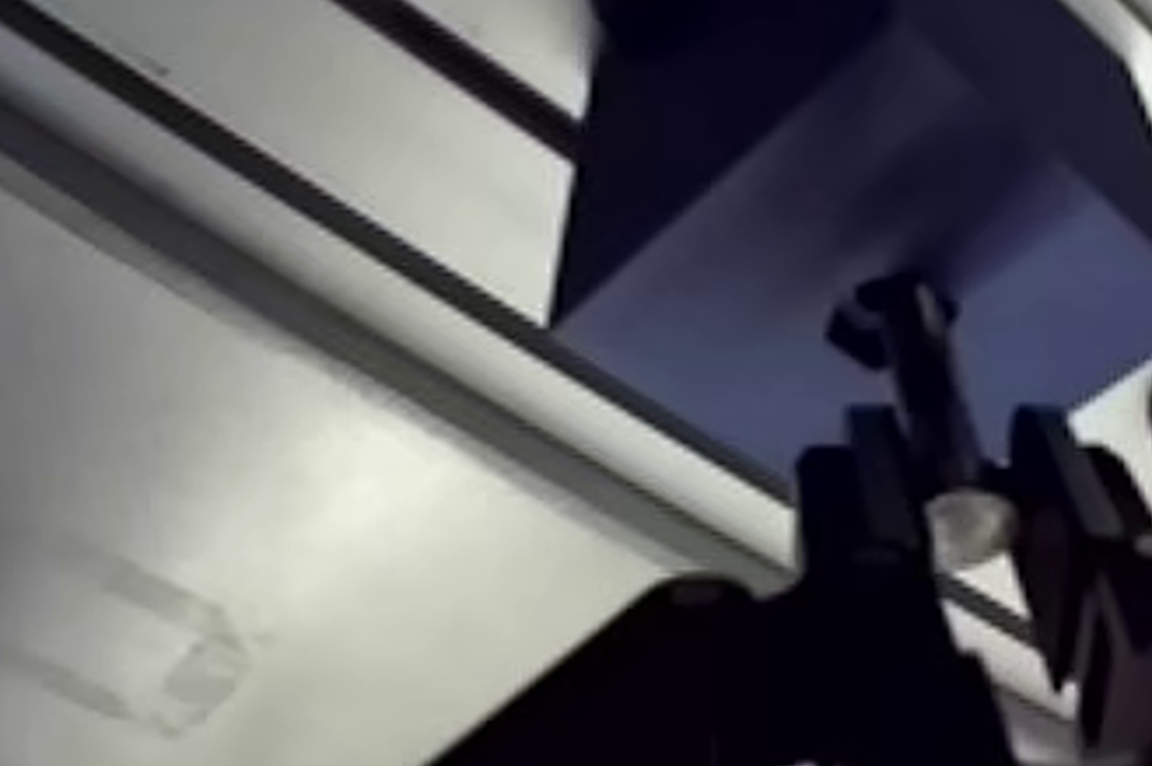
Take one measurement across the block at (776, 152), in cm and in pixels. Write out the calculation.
True size ≈ 10.1 cm
Opposite edges: (569, 204), (1123, 66)
Size in pixels = √((1123 - 569)² + (204 - 66)²) = 571 px
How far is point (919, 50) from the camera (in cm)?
16.9
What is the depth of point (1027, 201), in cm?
18.5
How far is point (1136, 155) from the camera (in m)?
0.212
